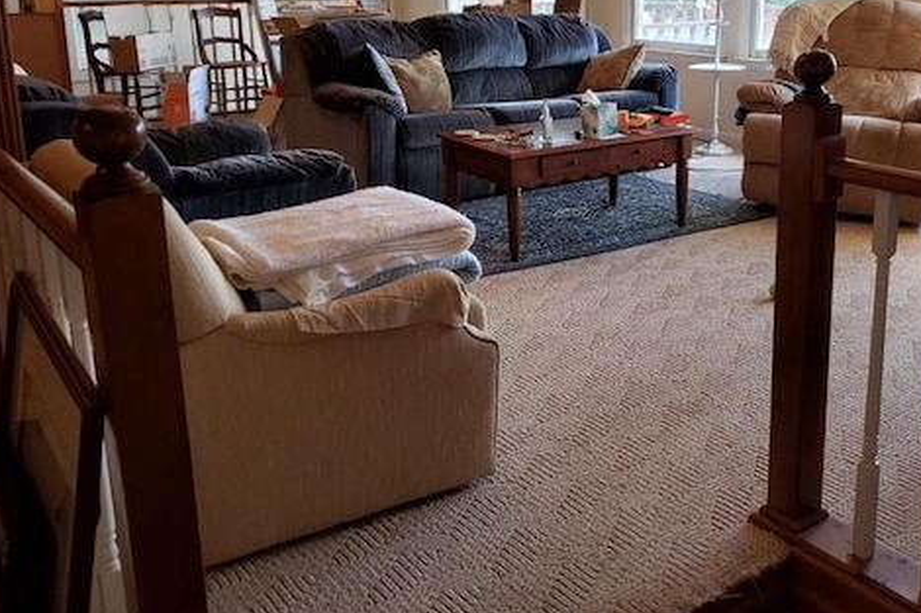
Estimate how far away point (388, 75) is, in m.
4.750
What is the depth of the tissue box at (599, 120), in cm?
424.6
